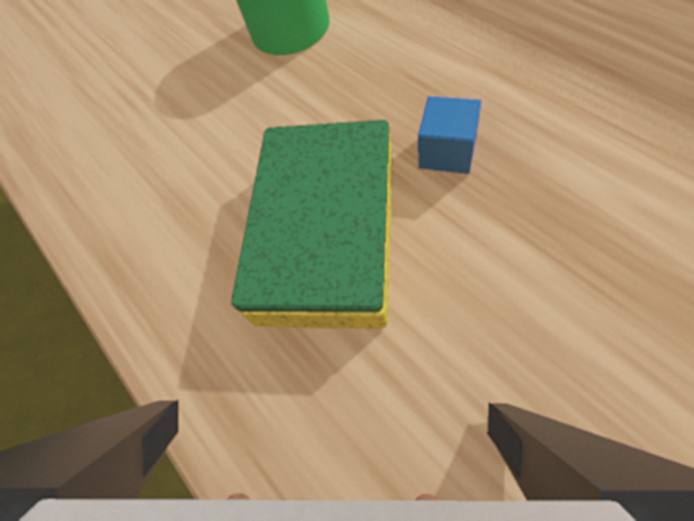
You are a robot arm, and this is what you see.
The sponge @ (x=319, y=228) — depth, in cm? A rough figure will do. Roughly 17 cm.
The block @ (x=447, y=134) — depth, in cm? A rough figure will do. Roughly 18 cm.
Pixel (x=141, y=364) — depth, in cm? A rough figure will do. Roughly 18 cm.
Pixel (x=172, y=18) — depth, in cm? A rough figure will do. Roughly 29 cm.
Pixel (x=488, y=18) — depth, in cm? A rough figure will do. Roughly 24 cm.
